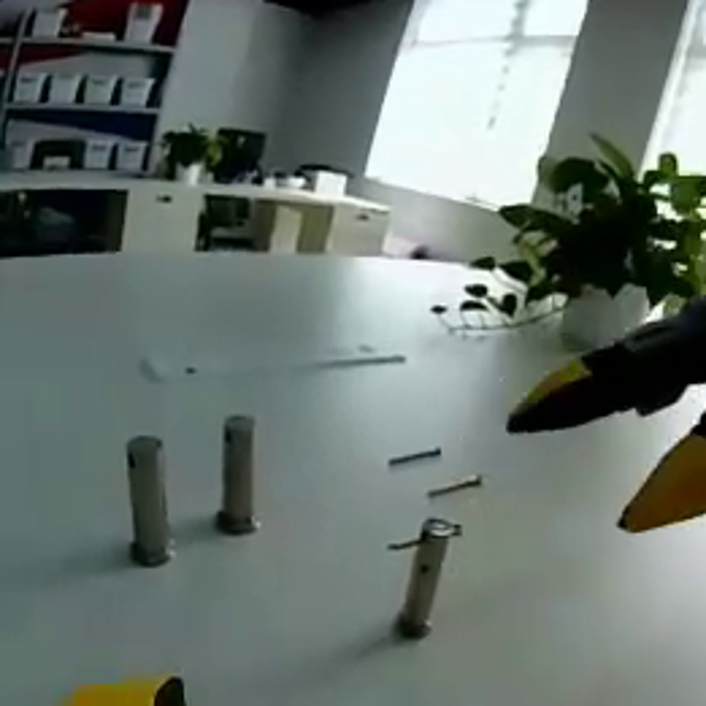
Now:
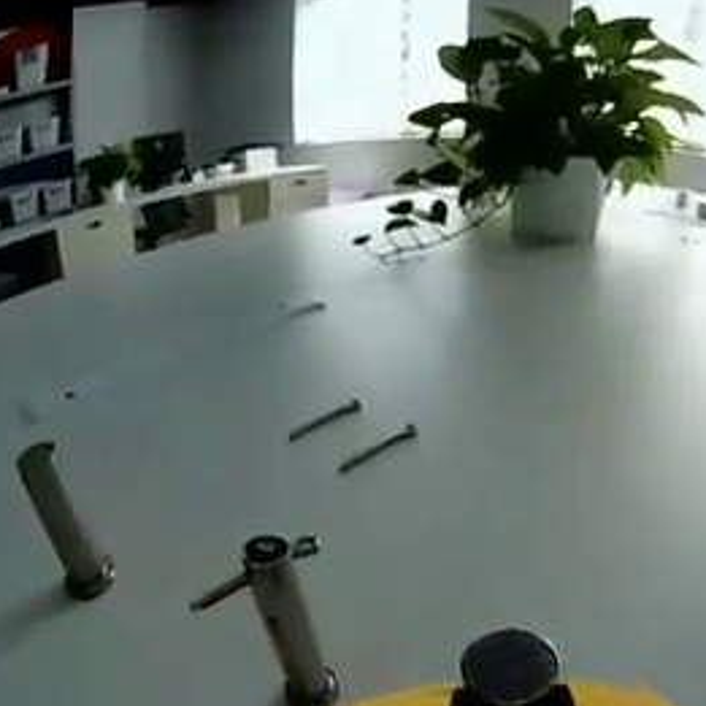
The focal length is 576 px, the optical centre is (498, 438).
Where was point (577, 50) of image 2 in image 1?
[654, 188]
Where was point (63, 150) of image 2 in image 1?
[148, 113]
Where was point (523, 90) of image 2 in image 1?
[602, 214]
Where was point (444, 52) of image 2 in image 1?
[543, 163]
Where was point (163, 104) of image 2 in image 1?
[254, 101]
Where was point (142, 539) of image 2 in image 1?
[277, 504]
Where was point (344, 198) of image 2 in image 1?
[401, 247]
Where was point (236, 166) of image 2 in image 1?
[306, 183]
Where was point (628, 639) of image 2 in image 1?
[611, 641]
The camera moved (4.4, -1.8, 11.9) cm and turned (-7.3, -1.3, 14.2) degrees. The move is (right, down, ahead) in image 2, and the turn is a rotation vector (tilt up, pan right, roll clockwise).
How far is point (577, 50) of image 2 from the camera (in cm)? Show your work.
Match in image 1: (654, 188)
Lens distortion: too large to triangulate
Depth by eye ≈ 71.0 cm
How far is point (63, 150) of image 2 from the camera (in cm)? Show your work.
Match in image 1: (148, 113)
Lens distortion: too large to triangulate
Depth by eye ≈ 350.6 cm
